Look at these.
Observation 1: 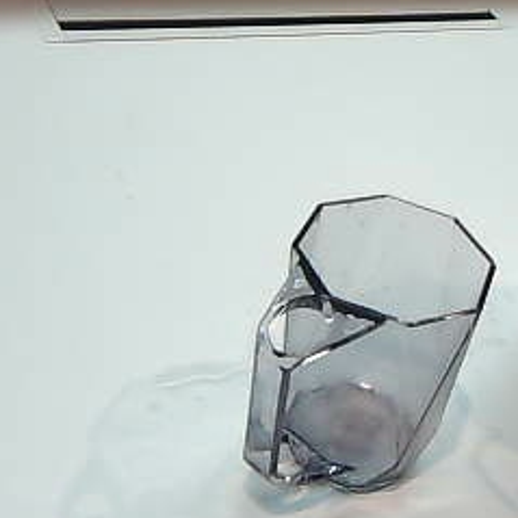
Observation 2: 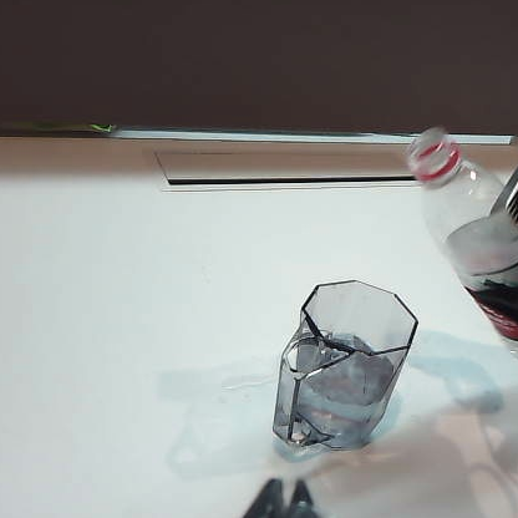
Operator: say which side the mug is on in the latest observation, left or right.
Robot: right
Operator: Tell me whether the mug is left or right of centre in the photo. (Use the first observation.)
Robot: right
